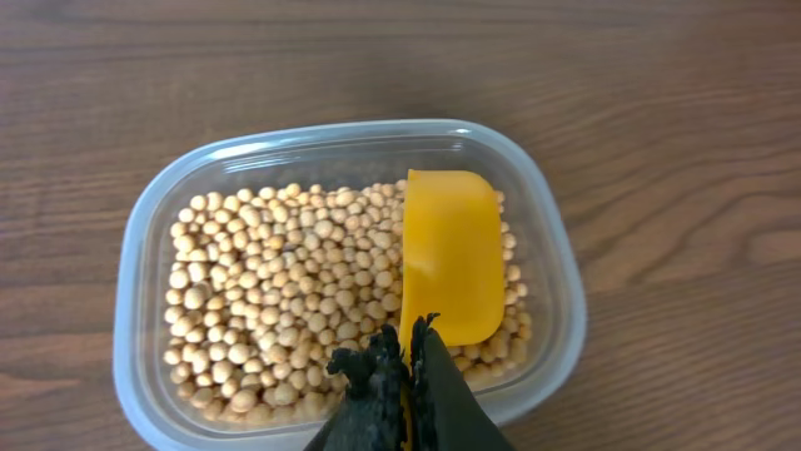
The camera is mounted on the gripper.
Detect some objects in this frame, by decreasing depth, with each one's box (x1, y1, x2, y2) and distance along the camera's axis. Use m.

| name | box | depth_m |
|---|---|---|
| clear plastic container | [114, 120, 586, 450] | 0.171 |
| beige round bean | [380, 293, 402, 312] | 0.160 |
| beige round bean | [365, 301, 387, 321] | 0.157 |
| beige round bean | [509, 338, 527, 363] | 0.155 |
| beige round bean | [463, 345, 481, 360] | 0.155 |
| beige round bean | [337, 322, 359, 341] | 0.153 |
| beige round bean | [318, 329, 335, 346] | 0.151 |
| beige round bean | [265, 345, 289, 365] | 0.144 |
| beige round bean | [305, 366, 323, 387] | 0.143 |
| beige round bean | [228, 343, 250, 365] | 0.143 |
| beige round bean | [288, 370, 308, 391] | 0.142 |
| beige round bean | [259, 370, 277, 388] | 0.142 |
| beige round bean | [274, 382, 298, 406] | 0.139 |
| beige round bean | [220, 377, 239, 398] | 0.136 |
| beige round bean | [244, 405, 272, 426] | 0.134 |
| beige round bean | [229, 390, 258, 413] | 0.134 |
| beige round bean | [170, 362, 193, 385] | 0.133 |
| beige round bean | [176, 381, 195, 400] | 0.132 |

